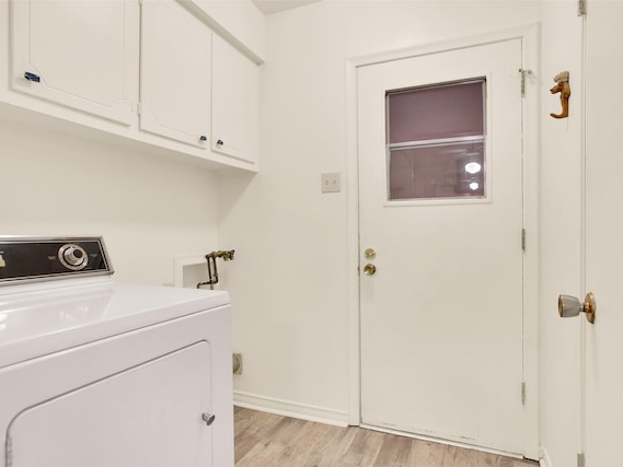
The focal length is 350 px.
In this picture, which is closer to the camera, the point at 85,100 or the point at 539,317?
the point at 85,100

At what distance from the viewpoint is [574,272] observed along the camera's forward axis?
1083 mm

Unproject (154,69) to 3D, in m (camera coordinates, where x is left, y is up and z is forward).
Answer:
(0.66, 0.70, 1.52)

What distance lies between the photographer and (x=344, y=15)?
2.06 meters

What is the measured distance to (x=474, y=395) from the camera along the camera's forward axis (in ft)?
5.88

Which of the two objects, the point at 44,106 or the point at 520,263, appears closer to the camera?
the point at 44,106

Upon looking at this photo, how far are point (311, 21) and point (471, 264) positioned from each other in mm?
1696

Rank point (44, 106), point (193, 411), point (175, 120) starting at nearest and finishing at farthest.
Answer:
point (193, 411), point (44, 106), point (175, 120)

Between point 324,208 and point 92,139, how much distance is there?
1.19 meters

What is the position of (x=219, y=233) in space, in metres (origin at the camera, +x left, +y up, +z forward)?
(0.61, 0.00, 2.37)

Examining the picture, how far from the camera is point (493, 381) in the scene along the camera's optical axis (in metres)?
1.76

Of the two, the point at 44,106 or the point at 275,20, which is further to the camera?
the point at 275,20

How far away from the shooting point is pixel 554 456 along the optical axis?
4.59ft

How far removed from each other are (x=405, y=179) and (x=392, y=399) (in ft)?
4.02

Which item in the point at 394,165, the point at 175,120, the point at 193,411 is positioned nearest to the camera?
the point at 193,411

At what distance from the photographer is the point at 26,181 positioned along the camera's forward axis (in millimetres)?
1369

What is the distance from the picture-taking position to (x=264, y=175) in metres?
2.25

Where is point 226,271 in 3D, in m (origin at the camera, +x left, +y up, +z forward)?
(0.56, -0.25, 2.35)

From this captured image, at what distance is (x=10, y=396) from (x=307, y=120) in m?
1.88

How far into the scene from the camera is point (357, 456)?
1.75 m

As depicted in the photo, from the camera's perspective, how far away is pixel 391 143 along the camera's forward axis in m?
1.99

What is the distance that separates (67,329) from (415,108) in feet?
6.08

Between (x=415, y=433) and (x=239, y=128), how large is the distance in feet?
6.51
